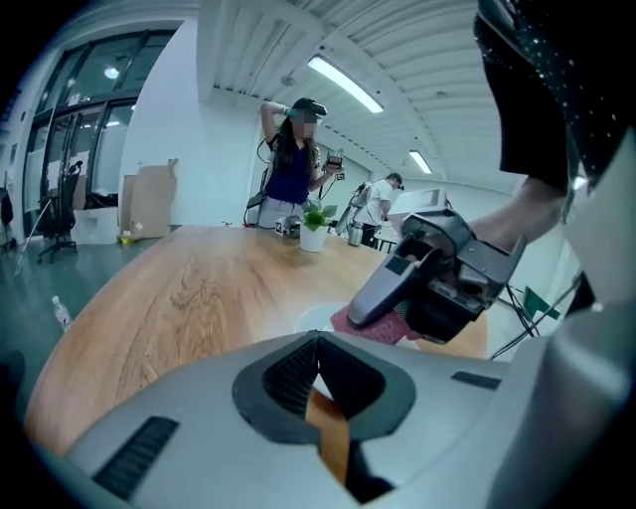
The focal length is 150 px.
does the camera sit more than 0.08 meters from the point at (438, 289)
A. Yes B. No
=> A
In this picture, how far from the camera is the point at (357, 165)?
A. 5.61 meters B. 3.90 meters C. 1.89 meters D. 2.71 meters
=> B
Which sits closer to the camera, the point at (342, 337) or the point at (209, 314), in this frame?
A. the point at (209, 314) B. the point at (342, 337)
=> B
How far away from the viewer does the point at (434, 345) sit?
A. 0.33 meters B. 0.16 meters
=> B
How far is the point at (287, 183) from me, looking through this camera?
A. 0.84 meters B. 1.83 meters C. 0.38 meters
=> A
Distance of the point at (434, 345) relative to the point at (287, 183)?
A. 1.58 meters B. 0.94 meters C. 2.67 meters
=> B
